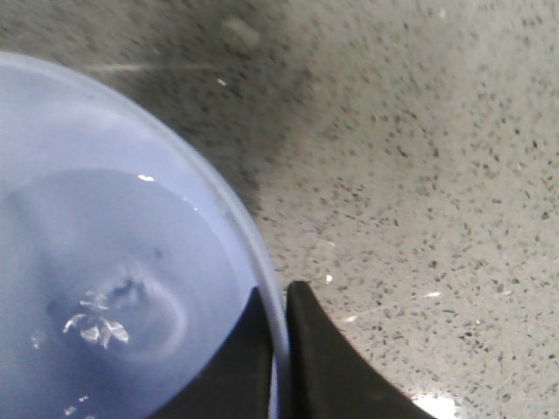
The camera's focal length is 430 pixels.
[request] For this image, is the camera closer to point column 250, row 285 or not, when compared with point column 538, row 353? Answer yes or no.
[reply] Yes
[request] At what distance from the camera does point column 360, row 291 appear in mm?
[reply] 182
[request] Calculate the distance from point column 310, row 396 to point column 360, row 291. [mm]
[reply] 119
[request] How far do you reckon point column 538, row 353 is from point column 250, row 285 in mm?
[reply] 124
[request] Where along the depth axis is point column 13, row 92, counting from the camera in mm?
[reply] 116
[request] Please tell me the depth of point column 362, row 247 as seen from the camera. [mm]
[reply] 181
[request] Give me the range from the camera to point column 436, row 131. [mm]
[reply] 178
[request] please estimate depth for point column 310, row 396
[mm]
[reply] 66
